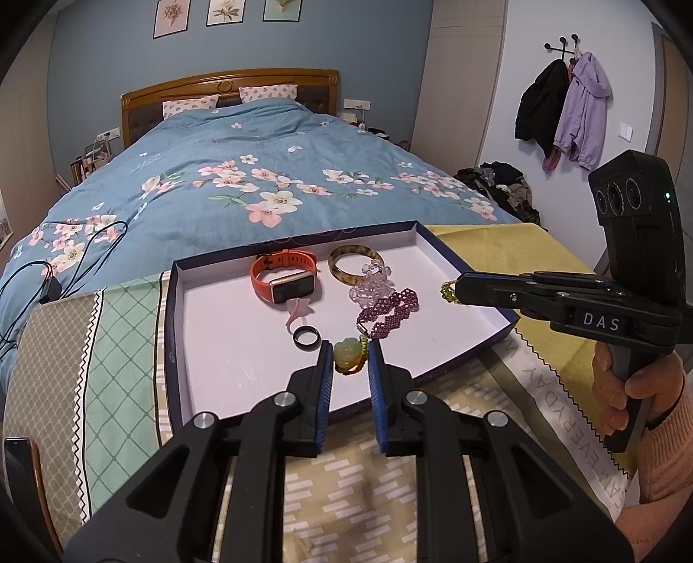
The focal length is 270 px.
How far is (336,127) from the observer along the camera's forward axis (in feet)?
4.762

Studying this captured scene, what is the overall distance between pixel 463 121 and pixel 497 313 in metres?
2.173

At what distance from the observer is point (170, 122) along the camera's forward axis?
4.150 ft

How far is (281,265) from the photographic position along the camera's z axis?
0.283 metres

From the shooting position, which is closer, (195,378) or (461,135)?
(195,378)

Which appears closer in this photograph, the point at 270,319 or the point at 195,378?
the point at 195,378

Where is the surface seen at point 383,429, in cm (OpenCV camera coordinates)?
(1.1, 4.6, 7.2)

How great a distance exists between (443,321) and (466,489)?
0.221 metres

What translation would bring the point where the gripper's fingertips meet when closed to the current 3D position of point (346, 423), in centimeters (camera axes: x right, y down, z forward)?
(-0.2, 6.7, 3.8)

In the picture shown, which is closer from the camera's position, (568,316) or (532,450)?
(532,450)

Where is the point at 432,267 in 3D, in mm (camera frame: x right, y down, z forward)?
(103, -14, 320)

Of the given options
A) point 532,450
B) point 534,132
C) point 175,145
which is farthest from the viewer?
point 534,132

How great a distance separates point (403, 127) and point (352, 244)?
101.66 inches

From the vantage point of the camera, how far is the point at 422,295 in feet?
0.915

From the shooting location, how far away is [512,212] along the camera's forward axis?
4.379 ft

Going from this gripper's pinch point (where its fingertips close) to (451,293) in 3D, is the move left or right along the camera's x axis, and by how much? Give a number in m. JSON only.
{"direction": "right", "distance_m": 0.069}

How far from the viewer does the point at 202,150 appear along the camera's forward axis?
773mm

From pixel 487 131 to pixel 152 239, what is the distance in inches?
84.04

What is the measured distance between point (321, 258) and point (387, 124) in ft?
8.240

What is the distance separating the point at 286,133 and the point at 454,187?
1002mm

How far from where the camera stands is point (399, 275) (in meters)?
0.300

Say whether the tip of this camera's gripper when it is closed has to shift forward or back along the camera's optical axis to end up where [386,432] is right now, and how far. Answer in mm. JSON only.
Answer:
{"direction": "back", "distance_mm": 60}

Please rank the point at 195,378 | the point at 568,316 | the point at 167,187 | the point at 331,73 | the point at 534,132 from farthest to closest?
the point at 331,73 → the point at 534,132 → the point at 167,187 → the point at 195,378 → the point at 568,316

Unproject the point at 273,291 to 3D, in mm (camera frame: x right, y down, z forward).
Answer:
(-67, 11, 232)

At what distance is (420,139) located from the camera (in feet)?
7.619

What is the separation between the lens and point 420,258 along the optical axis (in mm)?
331

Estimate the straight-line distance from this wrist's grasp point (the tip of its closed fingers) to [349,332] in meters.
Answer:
0.101
